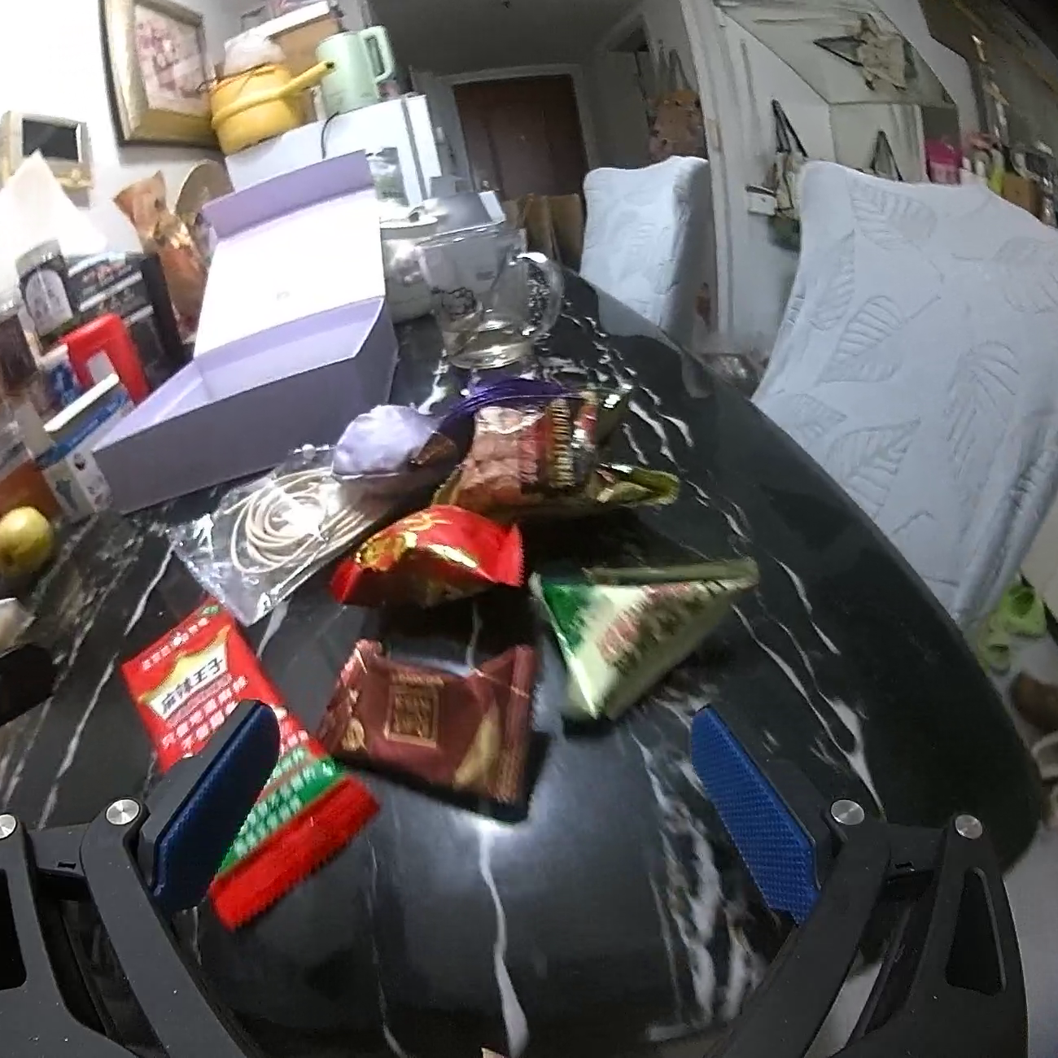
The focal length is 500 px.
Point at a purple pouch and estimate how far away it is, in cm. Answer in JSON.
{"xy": [382, 439], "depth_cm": 22.0}
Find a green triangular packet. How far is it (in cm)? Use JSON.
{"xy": [627, 627], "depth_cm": 13.4}
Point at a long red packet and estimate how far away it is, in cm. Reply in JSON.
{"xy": [201, 683], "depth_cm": 15.9}
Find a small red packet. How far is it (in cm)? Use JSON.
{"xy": [428, 557], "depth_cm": 16.1}
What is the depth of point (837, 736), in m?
0.114
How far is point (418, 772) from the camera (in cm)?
12.6
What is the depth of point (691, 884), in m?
0.095
